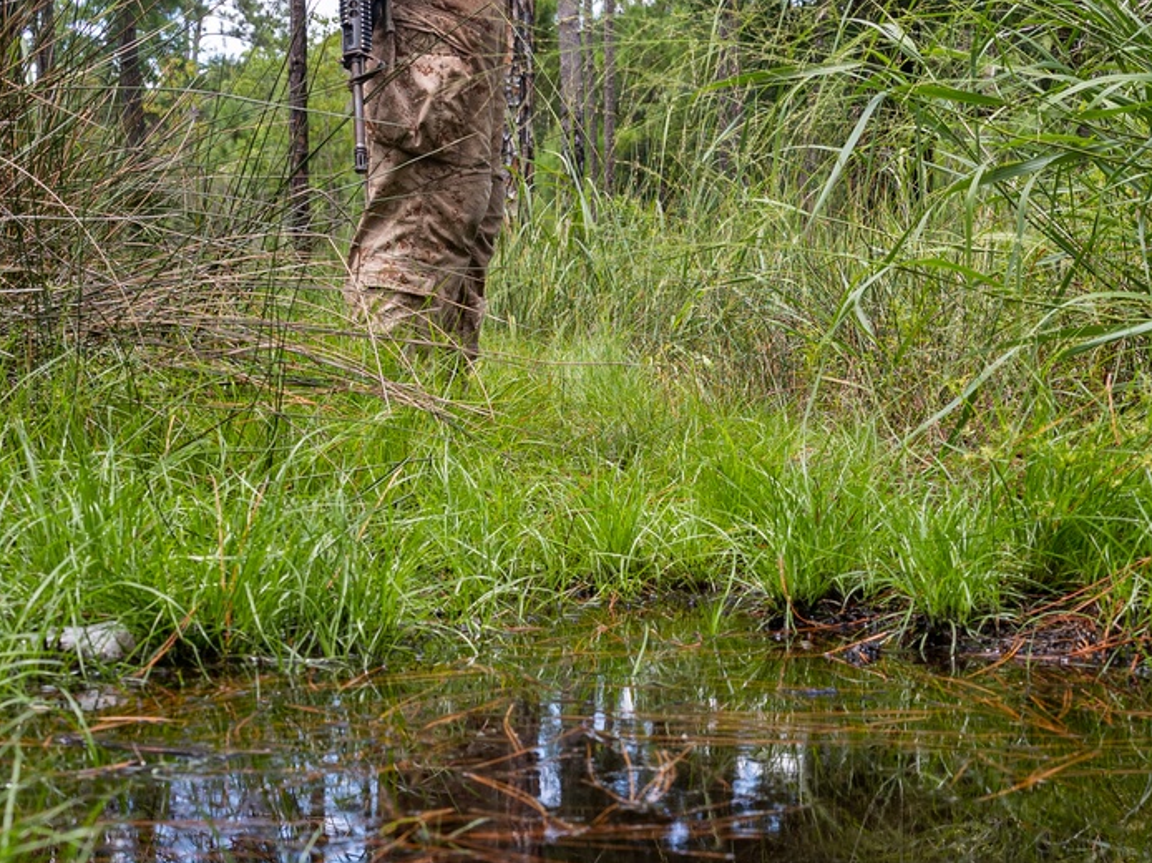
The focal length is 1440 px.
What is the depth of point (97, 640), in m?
1.893
